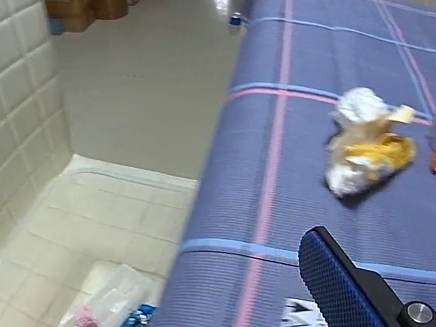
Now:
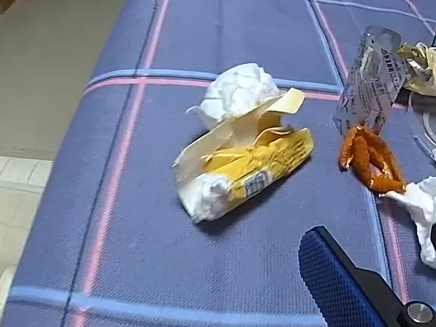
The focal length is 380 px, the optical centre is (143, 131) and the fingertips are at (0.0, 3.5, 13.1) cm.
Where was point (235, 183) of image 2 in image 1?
[370, 167]
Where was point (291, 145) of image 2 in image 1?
[402, 149]
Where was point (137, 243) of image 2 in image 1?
[295, 209]
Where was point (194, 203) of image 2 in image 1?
[337, 182]
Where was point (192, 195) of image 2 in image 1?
[336, 176]
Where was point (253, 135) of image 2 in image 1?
[376, 137]
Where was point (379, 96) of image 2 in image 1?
out of view
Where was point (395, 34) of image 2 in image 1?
out of view
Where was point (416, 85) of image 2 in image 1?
out of view
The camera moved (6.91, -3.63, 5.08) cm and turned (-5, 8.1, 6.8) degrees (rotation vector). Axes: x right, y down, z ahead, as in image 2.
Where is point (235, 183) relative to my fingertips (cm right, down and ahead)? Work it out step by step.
Same point in image 1: (370, 167)
Lens distortion: large, but it has little effect on this depth
With the camera's turn undone = (370, 167) rotated by (5, -8.1, -6.8) degrees = (303, 110)
Parallax in y = 110 - 183 = -73 px
Pixels from centre = 110 - 131 = -21 px
Depth = (focal length × move down - pixels from centre × move ahead) / parallax = (380 × (-3.63) - (-21) × 5.08) / (-73) = (-1379.4 - (-106.68)) / (-73) = -1272.72 / (-73) = 17.4 cm
Right of the camera = (x - centre x) × depth / focal length = (235 - 143) × 17.4 / 380 = 4.2 cm
Down from the camera = (y - centre y) × depth / focal length = (183 - 131) × 17.4 / 380 = 2.4 cm
From the fingertips = (right, down, depth) - fingertips = (4.2, 2.4, 17.4) - (0.0, 3.5, 13.1) = (4.2, -1.1, 4.3) cm
If I closed now, would that point be between the fingertips? no
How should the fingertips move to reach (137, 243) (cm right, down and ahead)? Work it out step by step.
Same point in image 1: (295, 209)
Lens distortion: too large to triangulate
Estimated depth ≈ 18.3 cm
Right of the camera = (x - centre x) × depth / focal length = (137 - 143) × 18.3 / 380 = -0.3 cm
Down from the camera = (y - centre y) × depth / focal length = (243 - 131) × 18.3 / 380 = 5.4 cm
From the fingertips = (right, down, depth) - fingertips = (-0.3, 5.4, 18.3) - (0.0, 3.5, 13.1) = (-0.3, 1.9, 5.2) cm
If I closed now, would that point be between the fingertips? no
